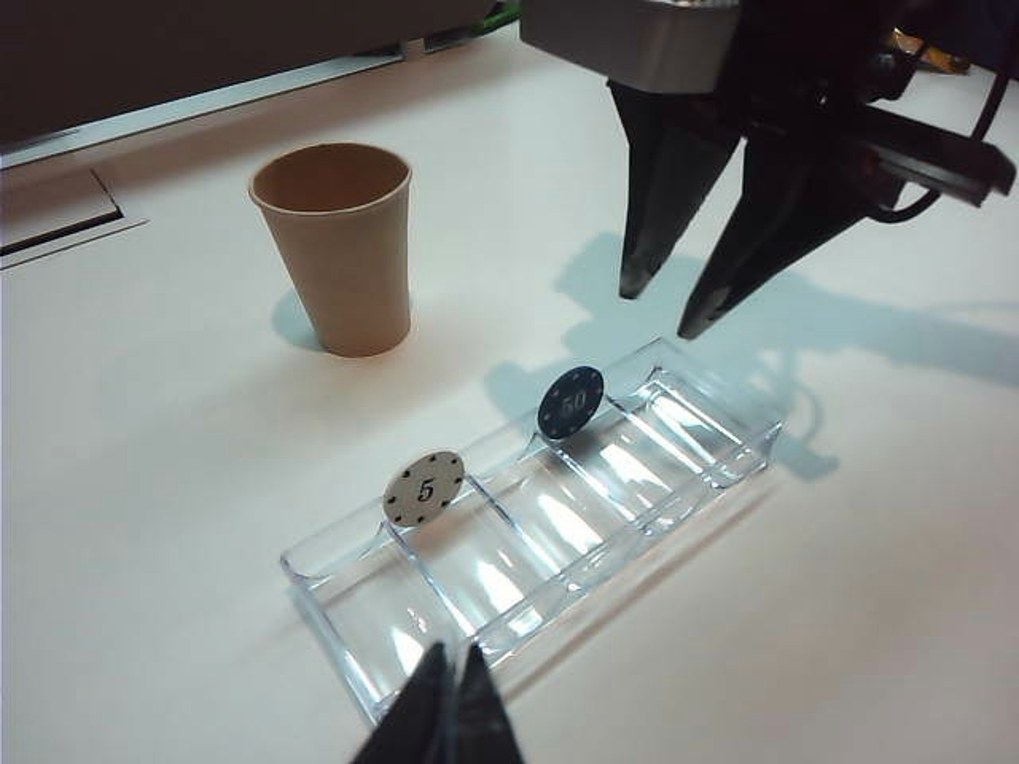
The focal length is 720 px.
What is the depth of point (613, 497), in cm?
31.6
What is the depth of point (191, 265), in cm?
46.0
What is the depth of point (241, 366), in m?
0.388
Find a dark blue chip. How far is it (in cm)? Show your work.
Location: (570, 401)
Edge pixels: (541, 431), (599, 374)
Apparent size = sqrt((599 - 541)^2 + (431 - 374)^2) = 81 px
True size ≈ 3.8 cm
Depth = focal length * true size / apparent size = 720 * 3.8 / 81 = 33.8 cm
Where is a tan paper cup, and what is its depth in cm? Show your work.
Location: (355, 255)
Edge pixels: (329, 145), (329, 349)
Apparent size = 349 - 145 = 204 px
True size ≈ 10.5 cm
Depth = focal length * true size / apparent size = 720 * 10.5 / 204 = 37.1 cm
